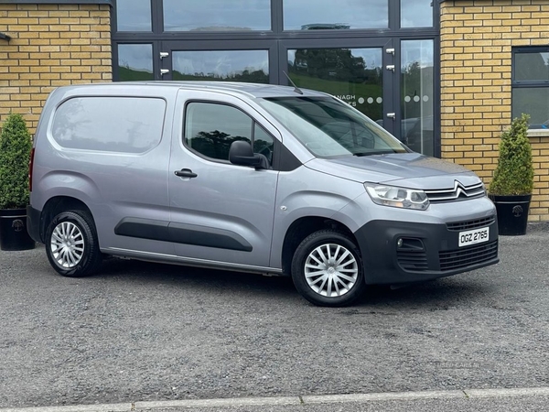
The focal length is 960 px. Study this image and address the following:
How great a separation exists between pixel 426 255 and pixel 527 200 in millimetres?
4635

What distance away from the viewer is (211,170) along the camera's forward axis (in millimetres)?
8133

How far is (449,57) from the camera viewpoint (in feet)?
40.6

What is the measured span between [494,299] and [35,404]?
402cm

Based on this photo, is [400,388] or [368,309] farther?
[368,309]

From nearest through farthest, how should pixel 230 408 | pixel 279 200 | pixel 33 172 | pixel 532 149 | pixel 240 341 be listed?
pixel 230 408 < pixel 240 341 < pixel 279 200 < pixel 33 172 < pixel 532 149

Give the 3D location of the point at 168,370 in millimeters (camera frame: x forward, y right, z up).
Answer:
(5859, -647, -1005)

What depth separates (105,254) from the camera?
9.02 meters

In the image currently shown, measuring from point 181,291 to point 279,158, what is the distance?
1.54 meters

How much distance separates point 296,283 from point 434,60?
19.2 feet

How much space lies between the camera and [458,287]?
330 inches

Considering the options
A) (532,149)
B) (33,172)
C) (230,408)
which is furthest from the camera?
(532,149)

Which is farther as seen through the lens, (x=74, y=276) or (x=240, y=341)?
(x=74, y=276)

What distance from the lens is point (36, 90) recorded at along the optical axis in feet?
40.4

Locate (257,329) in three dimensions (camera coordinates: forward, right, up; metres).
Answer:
(6.91, -0.12, -0.89)

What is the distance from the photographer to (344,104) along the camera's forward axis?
9.25 meters

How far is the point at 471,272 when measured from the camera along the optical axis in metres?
9.12

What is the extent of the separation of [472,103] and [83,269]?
19.3ft

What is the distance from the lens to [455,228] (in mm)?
7480

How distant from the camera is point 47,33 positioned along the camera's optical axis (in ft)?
40.2

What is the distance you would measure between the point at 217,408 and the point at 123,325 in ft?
7.11

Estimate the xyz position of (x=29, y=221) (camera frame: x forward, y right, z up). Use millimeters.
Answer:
(9398, -2402, -148)

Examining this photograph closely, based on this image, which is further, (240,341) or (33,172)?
(33,172)
